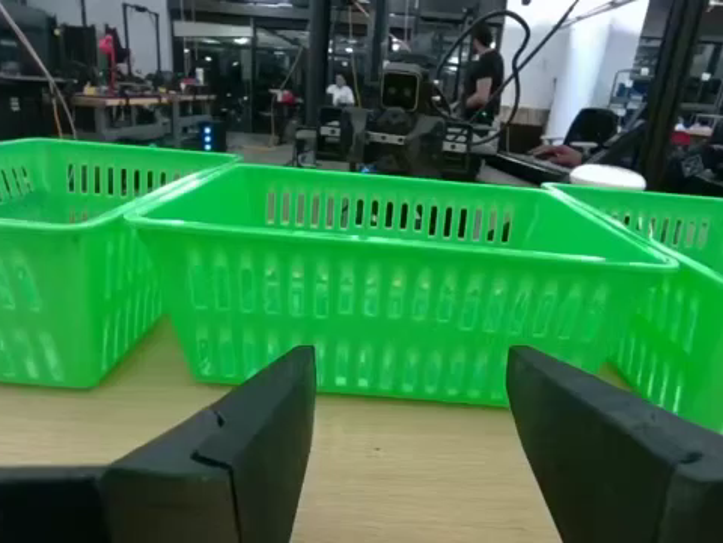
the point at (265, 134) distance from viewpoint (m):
5.94
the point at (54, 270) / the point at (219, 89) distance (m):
5.86
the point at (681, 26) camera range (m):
0.62
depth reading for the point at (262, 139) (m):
5.96
